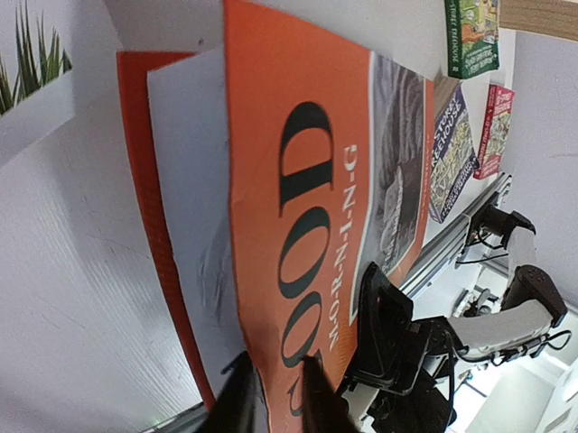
A card covers exactly one half of the image, right or left. Which half must it be if the green paperback seen at column 471, row 37 is showing?
left
If paint floods the photo upward from the bottom, does the green paperback seen at column 471, row 37 stay clear of it longer than the dark paperback seen at column 452, row 153?
yes
From the camera's perspective, should a hand pushing the dark paperback seen at column 452, row 153 sideways away from the gripper start on its left or right side?
left
Would the dark paperback seen at column 452, row 153 have a bigger row number than the green paperback seen at column 471, row 37 in an image array where row 0 is the top?
yes
